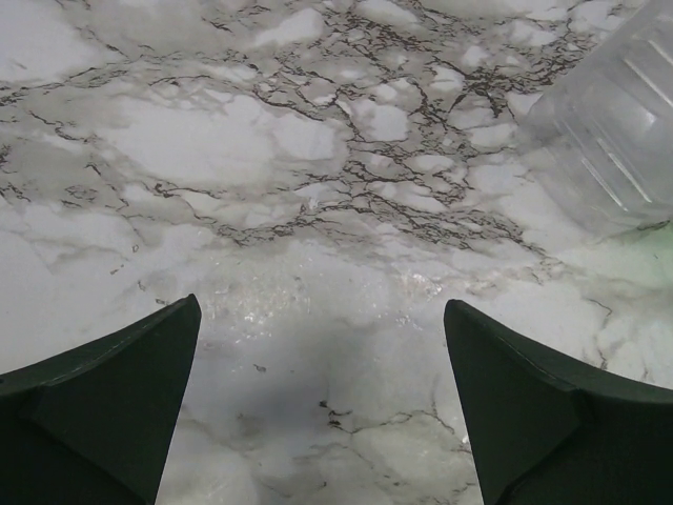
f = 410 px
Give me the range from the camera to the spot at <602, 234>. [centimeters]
about 22.1 cm

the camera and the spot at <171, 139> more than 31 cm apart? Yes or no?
no

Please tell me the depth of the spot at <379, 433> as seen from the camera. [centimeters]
about 19.0 cm

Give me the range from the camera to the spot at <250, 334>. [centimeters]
about 19.1 cm

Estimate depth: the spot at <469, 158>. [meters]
about 0.222 m

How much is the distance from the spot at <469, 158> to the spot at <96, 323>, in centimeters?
about 20.1 cm

